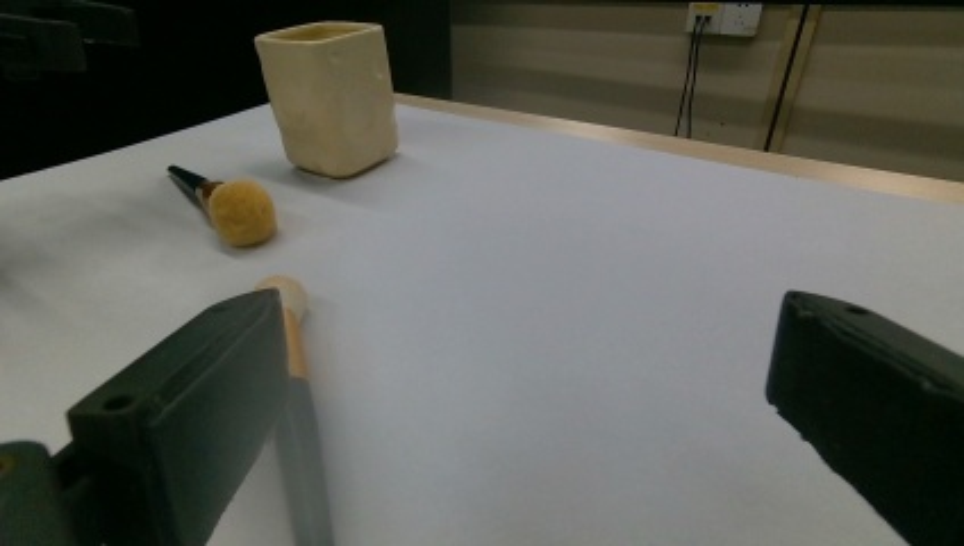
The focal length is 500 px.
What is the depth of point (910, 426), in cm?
6.3
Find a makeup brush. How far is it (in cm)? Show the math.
Pixel: (235, 203)
Edge pixels: (206, 213), (245, 181)
Size in the image = √((245 - 206)² + (213 - 181)²) = 50 px
Actual size ≈ 3.1 cm
Depth = focal length × actual size / size in the image = 500 × 3.1 / 50 = 31.0 cm
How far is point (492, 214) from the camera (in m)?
0.35
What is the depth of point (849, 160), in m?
1.28
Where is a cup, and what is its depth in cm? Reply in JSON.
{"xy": [326, 73], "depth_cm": 36.3}
